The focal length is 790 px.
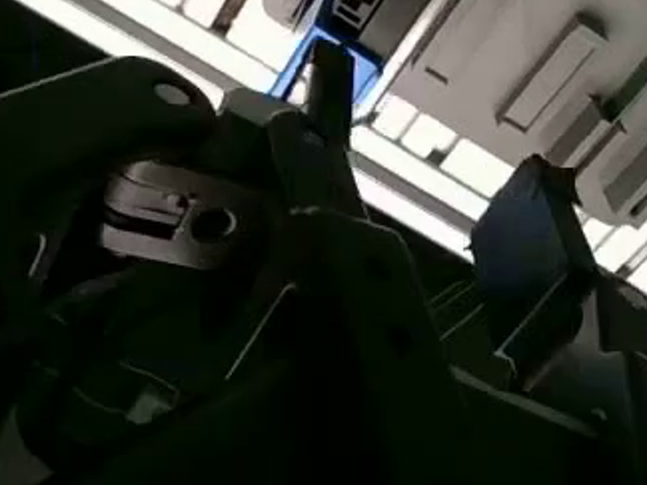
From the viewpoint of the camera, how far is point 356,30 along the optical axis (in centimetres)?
19.3

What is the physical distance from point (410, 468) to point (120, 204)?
5.4cm

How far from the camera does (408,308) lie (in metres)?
0.09

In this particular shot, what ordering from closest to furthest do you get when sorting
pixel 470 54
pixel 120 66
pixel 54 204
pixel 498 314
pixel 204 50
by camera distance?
pixel 54 204
pixel 120 66
pixel 498 314
pixel 470 54
pixel 204 50

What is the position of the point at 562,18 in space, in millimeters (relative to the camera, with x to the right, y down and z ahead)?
(102, -96, 329)

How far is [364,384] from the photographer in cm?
7.4

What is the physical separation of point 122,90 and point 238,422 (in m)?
0.05

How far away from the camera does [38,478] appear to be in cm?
7.0

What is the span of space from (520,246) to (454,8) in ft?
0.70

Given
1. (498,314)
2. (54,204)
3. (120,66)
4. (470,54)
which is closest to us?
(54,204)

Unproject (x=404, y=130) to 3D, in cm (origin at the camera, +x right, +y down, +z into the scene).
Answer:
(3.9, -5.4, 37.8)

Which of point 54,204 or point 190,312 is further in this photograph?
point 190,312

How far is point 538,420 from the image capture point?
0.292 ft

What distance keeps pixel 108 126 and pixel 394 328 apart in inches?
1.68

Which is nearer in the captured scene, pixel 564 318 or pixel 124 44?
pixel 564 318

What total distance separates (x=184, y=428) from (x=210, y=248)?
3.8cm

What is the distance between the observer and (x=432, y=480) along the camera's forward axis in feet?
0.22

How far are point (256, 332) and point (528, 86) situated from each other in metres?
0.28

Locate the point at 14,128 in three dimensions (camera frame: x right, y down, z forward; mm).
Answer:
(-34, -13, 88)

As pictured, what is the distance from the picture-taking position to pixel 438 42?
13.09 inches

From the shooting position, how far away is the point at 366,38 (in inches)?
7.64

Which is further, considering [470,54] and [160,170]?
[470,54]

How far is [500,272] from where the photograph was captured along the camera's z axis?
137 mm
